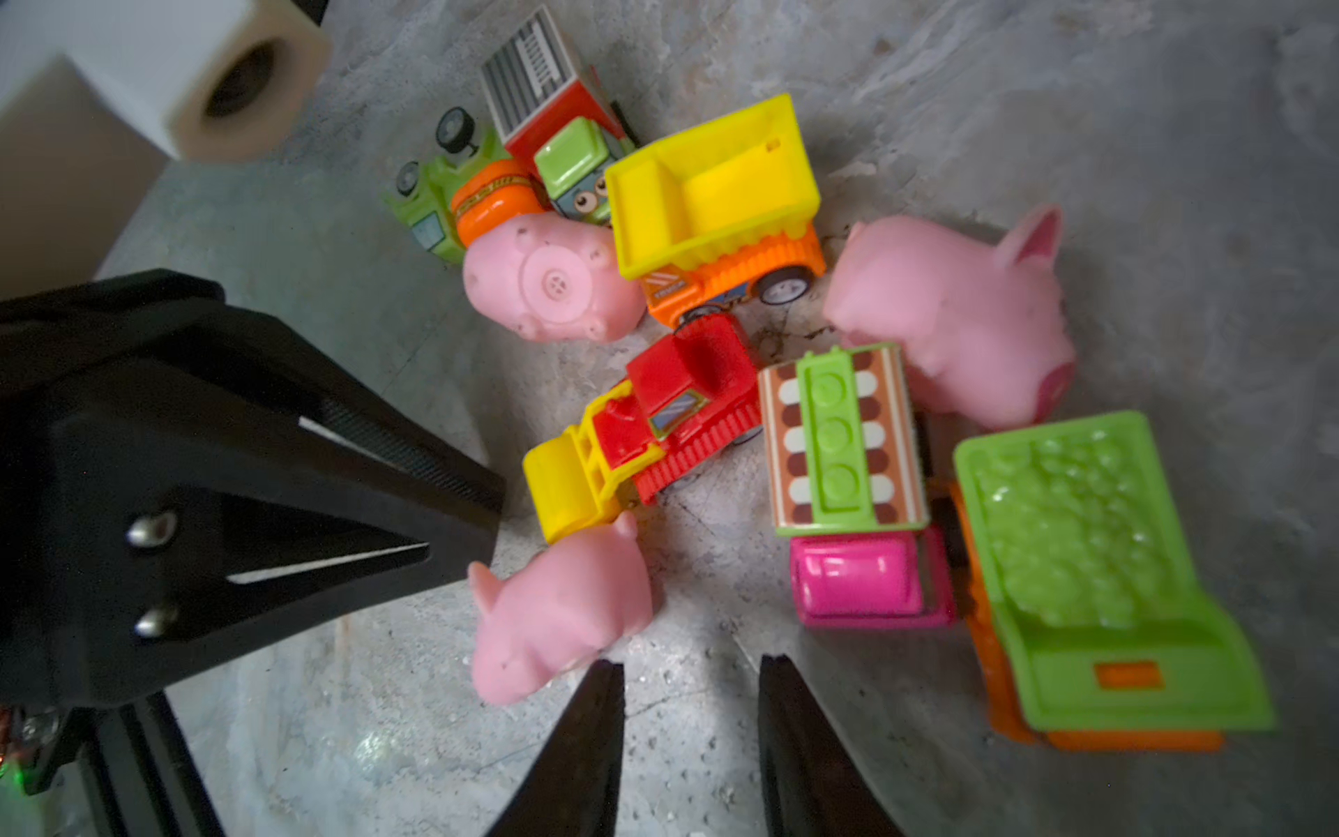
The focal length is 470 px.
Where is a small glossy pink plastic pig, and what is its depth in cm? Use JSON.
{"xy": [557, 608], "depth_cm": 10.3}
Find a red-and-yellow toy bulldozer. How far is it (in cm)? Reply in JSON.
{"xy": [681, 395], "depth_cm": 9.5}
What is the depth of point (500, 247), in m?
0.11
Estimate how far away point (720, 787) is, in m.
0.11
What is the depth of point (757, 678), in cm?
10.7
